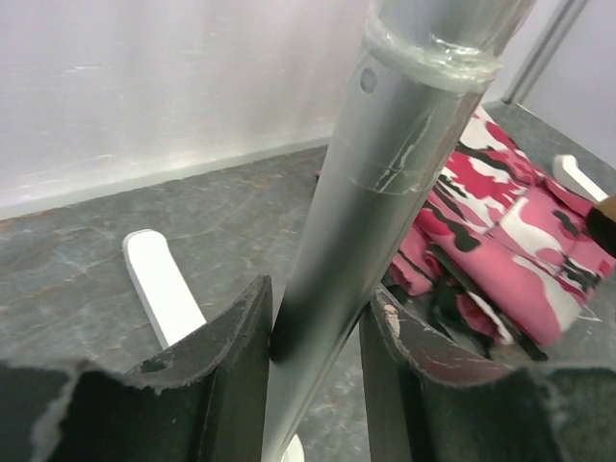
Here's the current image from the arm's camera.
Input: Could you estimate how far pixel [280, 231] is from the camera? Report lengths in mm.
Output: The camera is 389mm from pixel [280, 231].
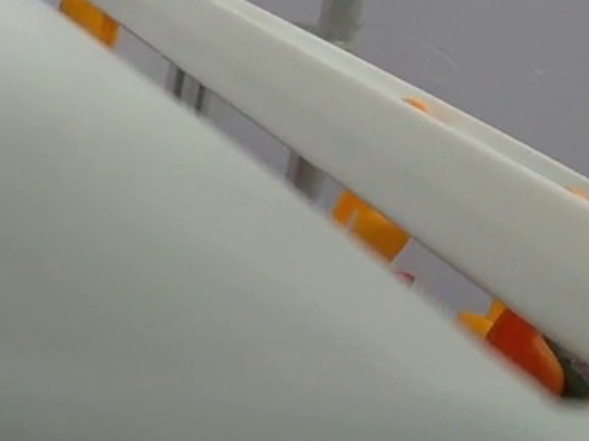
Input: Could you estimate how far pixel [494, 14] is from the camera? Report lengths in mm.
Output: The camera is 589mm from pixel [494, 14].
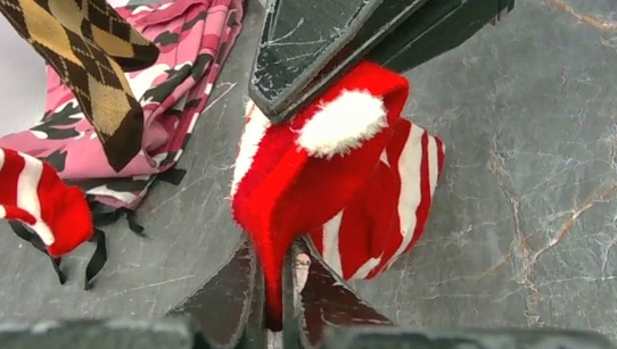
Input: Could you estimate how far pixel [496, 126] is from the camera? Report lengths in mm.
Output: The camera is 298mm from pixel [496, 126].
